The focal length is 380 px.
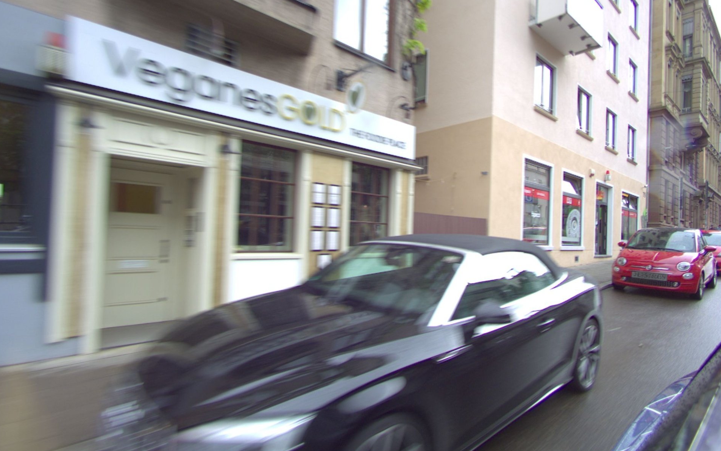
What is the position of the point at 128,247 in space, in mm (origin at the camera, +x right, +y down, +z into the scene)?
(-3122, 279, 5015)

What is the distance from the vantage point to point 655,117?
2183 cm

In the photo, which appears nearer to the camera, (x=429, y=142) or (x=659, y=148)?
(x=429, y=142)

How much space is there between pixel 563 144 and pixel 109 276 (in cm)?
1273

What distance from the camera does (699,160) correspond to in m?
28.7

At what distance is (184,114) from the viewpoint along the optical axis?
14.6 ft

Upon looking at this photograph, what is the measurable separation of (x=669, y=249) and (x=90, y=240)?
11.0 m

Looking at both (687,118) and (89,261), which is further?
(687,118)

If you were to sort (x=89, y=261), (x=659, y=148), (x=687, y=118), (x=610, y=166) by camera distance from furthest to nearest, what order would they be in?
(x=687, y=118), (x=659, y=148), (x=610, y=166), (x=89, y=261)

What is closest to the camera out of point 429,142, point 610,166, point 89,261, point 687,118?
point 89,261

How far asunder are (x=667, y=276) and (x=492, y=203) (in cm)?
380

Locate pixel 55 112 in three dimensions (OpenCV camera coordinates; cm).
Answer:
(-305, -109, 370)

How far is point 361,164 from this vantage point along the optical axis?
6680mm

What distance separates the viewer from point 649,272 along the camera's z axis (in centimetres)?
831

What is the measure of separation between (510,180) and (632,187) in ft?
36.7

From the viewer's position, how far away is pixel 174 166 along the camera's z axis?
5.28 m

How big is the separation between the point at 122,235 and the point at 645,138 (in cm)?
2267

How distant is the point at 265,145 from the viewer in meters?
5.46

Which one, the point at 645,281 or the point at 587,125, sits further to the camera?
the point at 587,125

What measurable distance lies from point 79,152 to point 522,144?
392 inches

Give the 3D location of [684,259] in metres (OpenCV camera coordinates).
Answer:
(6.87, 0.70, 8.07)

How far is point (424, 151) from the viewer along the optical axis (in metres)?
11.0

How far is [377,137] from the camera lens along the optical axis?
668 centimetres
